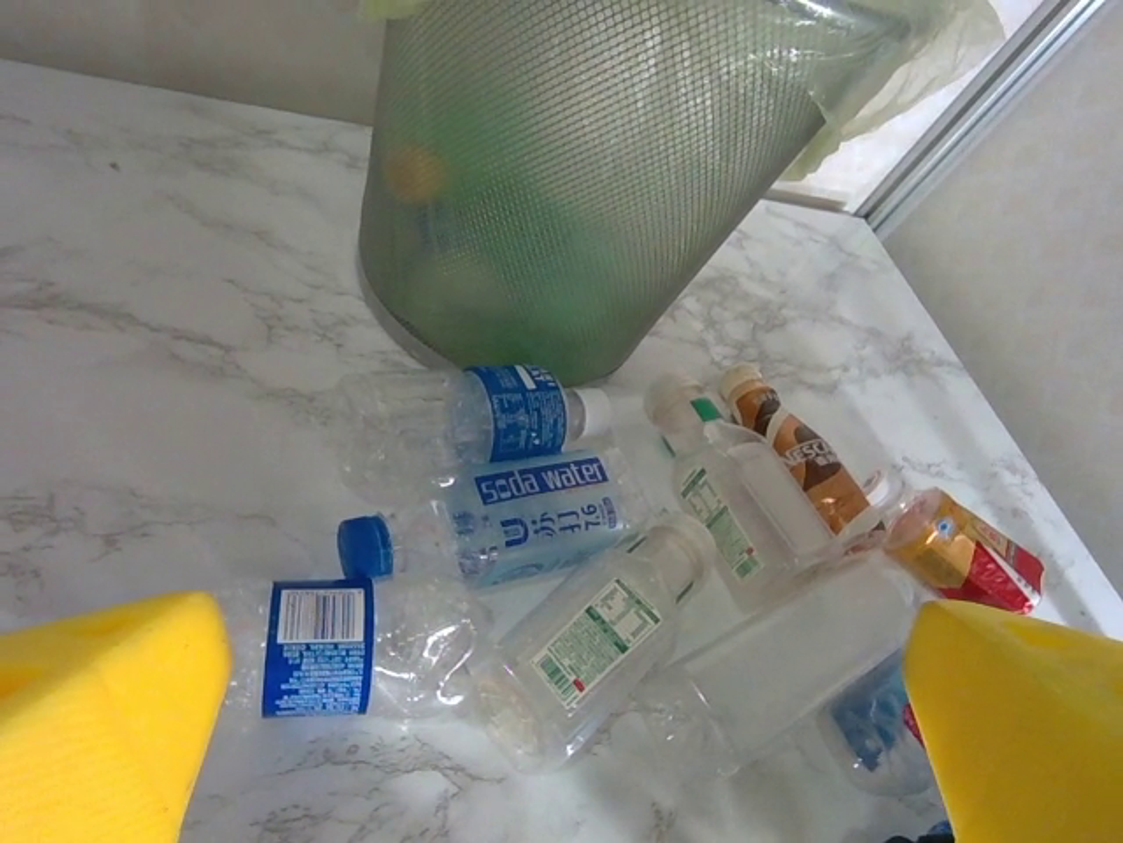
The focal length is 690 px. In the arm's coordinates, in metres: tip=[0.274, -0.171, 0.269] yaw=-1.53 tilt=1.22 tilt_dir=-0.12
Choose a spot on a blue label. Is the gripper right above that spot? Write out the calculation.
Blue label: at (321, 622)
Spot straight below the gripper: (317, 839)
Offset right in the image ≈ -0.021 m
Offset up in the image ≈ 0.069 m
Image right, in the arm's axes = (cos(yaw), sin(yaw)) = (cos(-1.53), sin(-1.53)) = (0.041, -0.999)
Image up, in the arm's axes = (-sin(yaw), cos(yaw)) = (0.999, 0.041)
Move = offset right × image right + offset up × image up = -0.021 × (0.041, -0.999) + 0.069 × (0.999, 0.041) = (0.068, 0.024) m
Target = tip + move = (0.274, -0.171) + (0.068, 0.024) = (0.342, -0.147) m
Distance to move = √(0.068² + 0.024²) = 0.072 m
Lined up (within 0.02 m)? 0.072 ≥ 0.02, so no
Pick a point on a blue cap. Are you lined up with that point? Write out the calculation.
Blue cap: at (364, 545)
Spot straight below the gripper: (317, 839)
Offset right in the image ≈ -0.009 m (measured in the arm's xy plane; from this camera angle, the point appears right of the landing spot)
Offset up in the image ≈ 0.114 m
Image right, in the arm's axes = (cos(yaw), sin(yaw)) = (cos(-1.53), sin(-1.53)) = (0.041, -0.999)
Image up, in the arm's axes = (-sin(yaw), cos(yaw)) = (0.999, 0.041)
Move = offset right × image right + offset up × image up = -0.009 × (0.041, -0.999) + 0.114 × (0.999, 0.041) = (0.114, 0.014) m
Target = tip + move = (0.274, -0.171) + (0.114, 0.014) = (0.388, -0.157) m
Distance to move = √(0.114² + 0.014²) = 0.115 m
Lined up (within 0.02 m)? 0.115 ≥ 0.02, so no
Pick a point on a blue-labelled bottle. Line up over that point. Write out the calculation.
Blue-labelled bottle: at (504, 522)
Spot straight below the gripper: (317, 839)
Offset right in the image ≈ 0.053 m
Offset up in the image ≈ 0.133 m
Image right, in the arm's axes = (cos(yaw), sin(yaw)) = (cos(-1.53), sin(-1.53)) = (0.041, -0.999)
Image up, in the arm's axes = (-sin(yaw), cos(yaw)) = (0.999, 0.041)
Move = offset right × image right + offset up × image up = 0.053 × (0.041, -0.999) + 0.133 × (0.999, 0.041) = (0.135, -0.047) m
Target = tip + move = (0.274, -0.171) + (0.135, -0.047) = (0.409, -0.218) m
Distance to move = √(0.135² + (-0.047)²) = 0.143 m
Already lined up (within 0.02 m)? 0.143 ≥ 0.02, so no
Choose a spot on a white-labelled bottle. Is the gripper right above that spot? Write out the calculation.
White-labelled bottle: at (567, 668)
Spot straight below the gripper: (317, 839)
Offset right in the image ≈ 0.086 m
Offset up in the image ≈ 0.066 m
Image right, in the arm's axes = (cos(yaw), sin(yaw)) = (cos(-1.53), sin(-1.53)) = (0.041, -0.999)
Image up, in the arm's axes = (-sin(yaw), cos(yaw)) = (0.999, 0.041)
Move = offset right × image right + offset up × image up = 0.086 × (0.041, -0.999) + 0.066 × (0.999, 0.041) = (0.069, -0.083) m
Target = tip + move = (0.274, -0.171) + (0.069, -0.083) = (0.343, -0.254) m
Distance to move = √(0.069² + (-0.083)²) = 0.108 m
Lined up (within 0.02 m)? 0.108 ≥ 0.02, so no
